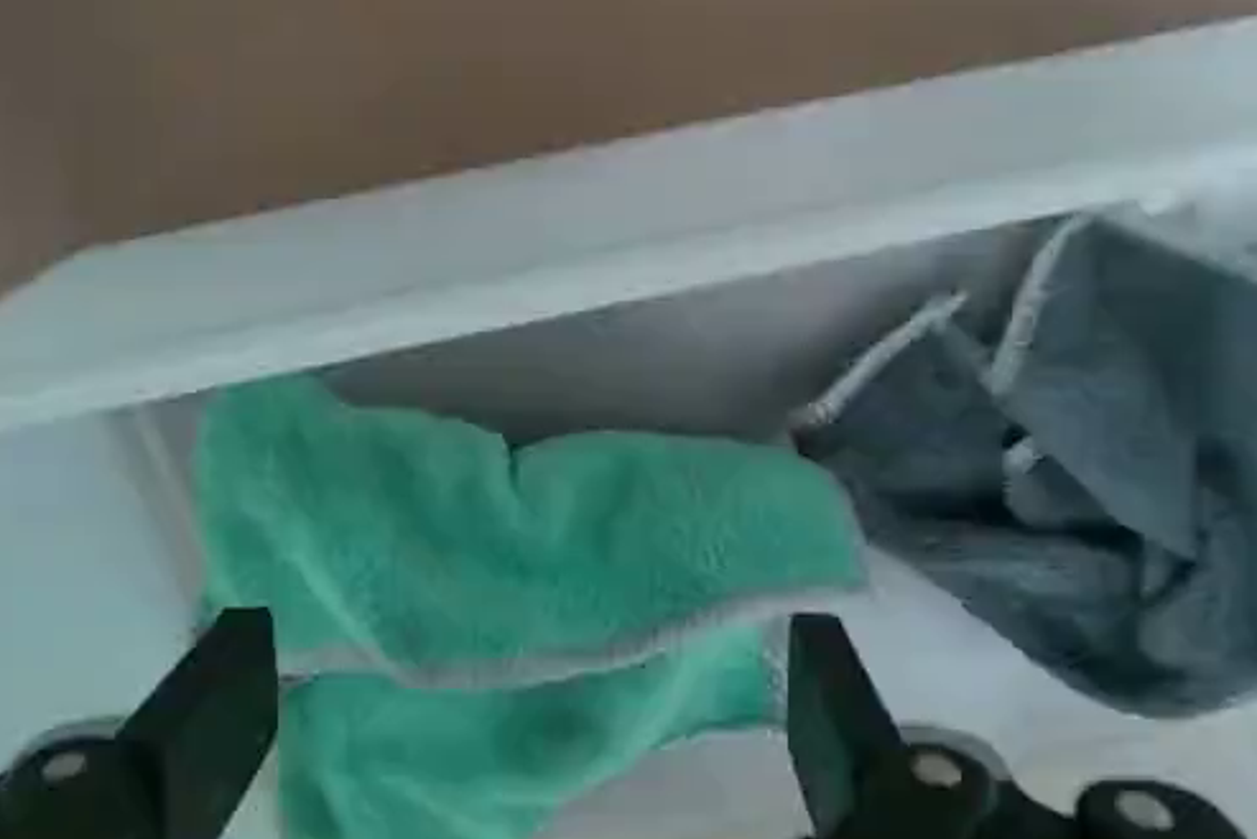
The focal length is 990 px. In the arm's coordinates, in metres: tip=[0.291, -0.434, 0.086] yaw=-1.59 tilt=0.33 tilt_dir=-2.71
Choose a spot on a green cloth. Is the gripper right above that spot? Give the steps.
Green cloth: pixel (513, 620)
Going straight down, the gripper lands at: (505, 377)
Error right in the picture ≈ -0.003 m
Error up in the picture ≈ -0.025 m
Picture right, in the arm's axes = (cos(yaw), sin(yaw)) = (cos(-1.59), sin(-1.59)) = (-0.019, -1.000)
Picture up, in the arm's axes = (-sin(yaw), cos(yaw)) = (1.000, -0.019)
Move = error right × picture right + error up × picture up = -0.003 × (-0.019, -1.000) + (-0.025) × (1.000, -0.019) = (-0.025, 0.003) m
Target = tip + move = (0.291, -0.434) + (-0.025, 0.003) = (0.266, -0.431) m
Distance to move = √((-0.025)² + 0.003²) = 0.025 m
Lined up (within 0.02 m)? 0.025 ≥ 0.02, so no
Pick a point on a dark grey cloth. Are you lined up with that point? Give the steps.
Dark grey cloth: pixel (1153, 485)
Going straight down, the gripper lands at: (505, 377)
Error right in the picture ≈ 0.151 m
Error up in the picture ≈ -0.024 m
Picture right, in the arm's axes = (cos(yaw), sin(yaw)) = (cos(-1.59), sin(-1.59)) = (-0.019, -1.000)
Picture up, in the arm's axes = (-sin(yaw), cos(yaw)) = (1.000, -0.019)
Move = error right × picture right + error up × picture up = 0.151 × (-0.019, -1.000) + (-0.024) × (1.000, -0.019) = (-0.027, -0.151) m
Target = tip + move = (0.291, -0.434) + (-0.027, -0.151) = (0.264, -0.585) m
Distance to move = √((-0.027)² + (-0.151)²) = 0.153 m
Lined up (within 0.02 m)? 0.153 ≥ 0.02, so no
